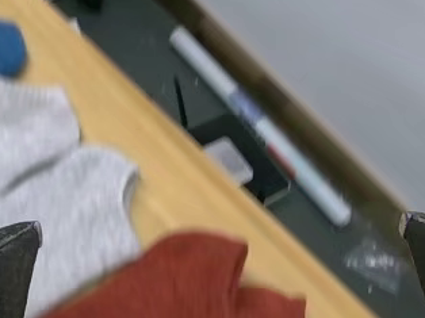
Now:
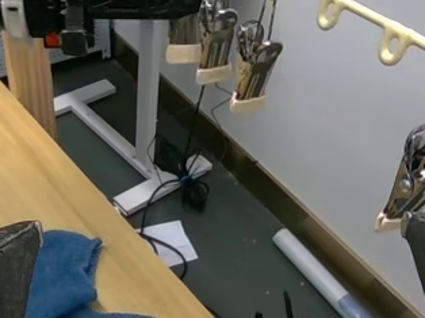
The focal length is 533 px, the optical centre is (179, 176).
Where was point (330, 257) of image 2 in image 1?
[224, 56]
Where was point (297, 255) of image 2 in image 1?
[192, 54]
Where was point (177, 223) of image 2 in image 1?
[73, 20]
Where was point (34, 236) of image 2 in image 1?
on the gripper
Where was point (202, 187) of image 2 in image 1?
out of view
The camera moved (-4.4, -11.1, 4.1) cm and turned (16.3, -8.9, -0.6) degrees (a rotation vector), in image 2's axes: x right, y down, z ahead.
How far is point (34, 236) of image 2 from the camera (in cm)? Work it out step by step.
In image 1: it moves with the camera, so can't triangulate
Estimated depth: about 10.3 cm
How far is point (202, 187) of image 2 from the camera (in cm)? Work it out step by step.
In image 1: out of view, so can't triangulate
Estimated depth: about 138.0 cm
